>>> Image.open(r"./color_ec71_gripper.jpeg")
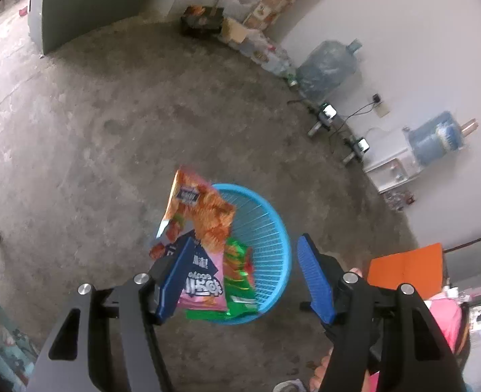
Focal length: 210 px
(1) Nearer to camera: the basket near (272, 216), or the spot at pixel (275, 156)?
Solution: The basket near (272, 216)
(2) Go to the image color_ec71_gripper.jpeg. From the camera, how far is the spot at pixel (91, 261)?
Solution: 389 millimetres
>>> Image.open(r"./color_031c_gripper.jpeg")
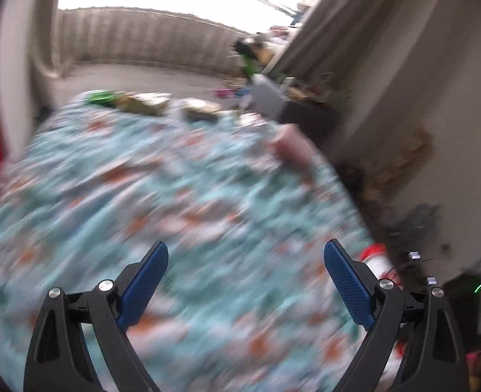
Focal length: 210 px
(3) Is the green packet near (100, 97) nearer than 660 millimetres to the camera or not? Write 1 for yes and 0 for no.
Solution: 1
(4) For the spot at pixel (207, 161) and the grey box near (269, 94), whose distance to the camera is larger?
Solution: The grey box near (269, 94)
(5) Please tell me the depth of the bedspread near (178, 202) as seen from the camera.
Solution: 228 millimetres
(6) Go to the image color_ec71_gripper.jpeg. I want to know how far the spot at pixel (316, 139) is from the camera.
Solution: 1003 millimetres
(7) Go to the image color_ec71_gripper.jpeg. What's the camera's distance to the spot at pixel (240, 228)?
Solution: 486 millimetres
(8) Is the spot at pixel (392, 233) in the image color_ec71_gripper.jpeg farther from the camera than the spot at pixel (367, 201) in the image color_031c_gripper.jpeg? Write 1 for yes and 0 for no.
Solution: 0
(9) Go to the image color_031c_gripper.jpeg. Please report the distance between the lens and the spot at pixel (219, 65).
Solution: 1998 millimetres
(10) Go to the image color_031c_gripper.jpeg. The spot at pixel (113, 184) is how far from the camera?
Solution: 201 millimetres
